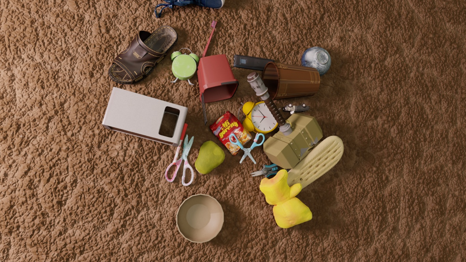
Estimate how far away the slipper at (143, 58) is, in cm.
108.4
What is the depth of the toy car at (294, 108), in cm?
119.9
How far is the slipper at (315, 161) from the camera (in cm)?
117.3
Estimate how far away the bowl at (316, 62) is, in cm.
123.2
